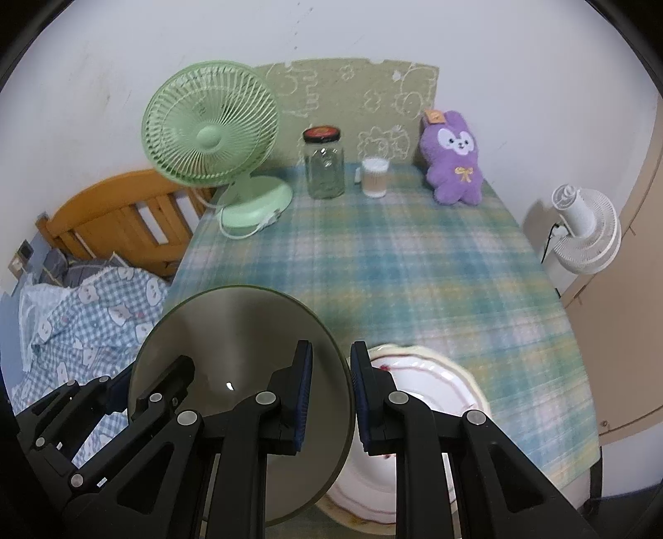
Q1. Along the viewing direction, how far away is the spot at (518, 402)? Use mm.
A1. 242 millimeters.

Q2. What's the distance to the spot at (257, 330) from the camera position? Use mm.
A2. 147 millimeters.

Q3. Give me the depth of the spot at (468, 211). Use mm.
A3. 469 millimeters.

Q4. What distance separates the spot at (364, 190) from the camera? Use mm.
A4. 501 millimeters.

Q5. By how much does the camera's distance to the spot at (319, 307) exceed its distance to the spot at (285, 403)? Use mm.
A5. 277 millimeters.

